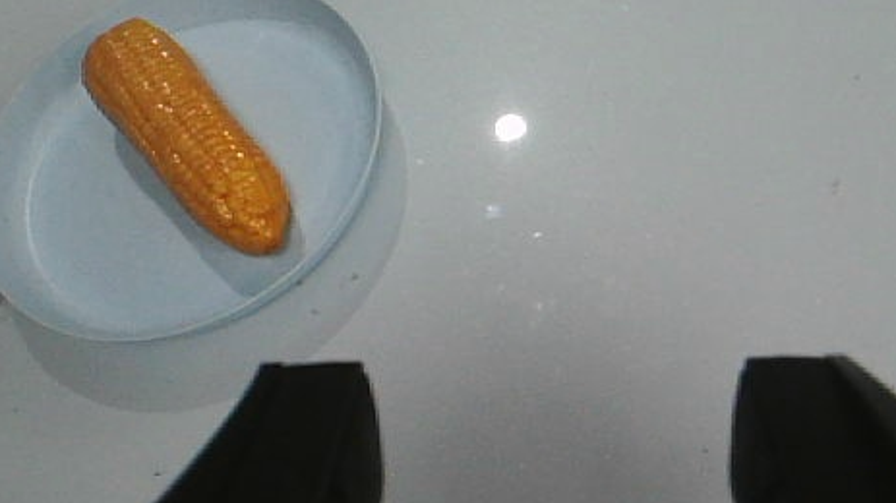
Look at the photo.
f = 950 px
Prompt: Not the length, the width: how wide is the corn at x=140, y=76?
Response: 3.8cm

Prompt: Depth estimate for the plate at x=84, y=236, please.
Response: 42.3cm

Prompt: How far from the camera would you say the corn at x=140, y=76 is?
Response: 40.8cm

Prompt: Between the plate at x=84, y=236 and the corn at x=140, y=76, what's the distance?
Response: 7.7cm

